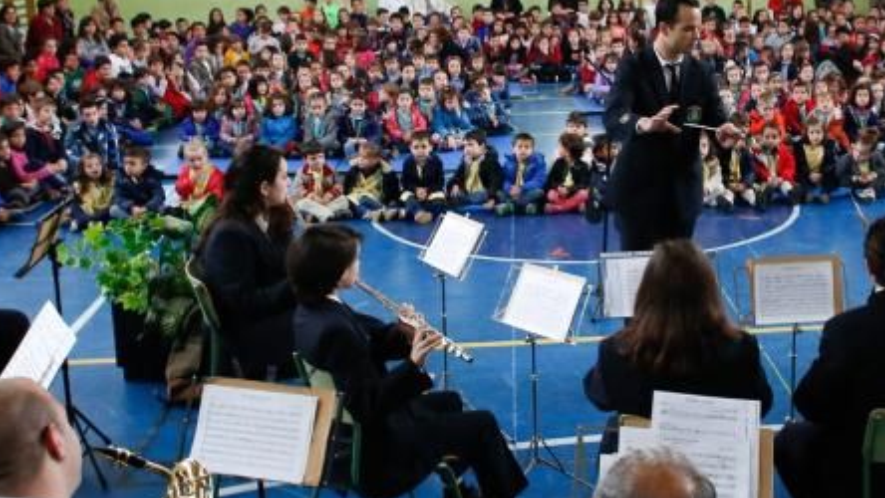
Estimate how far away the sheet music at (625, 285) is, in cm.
620.3
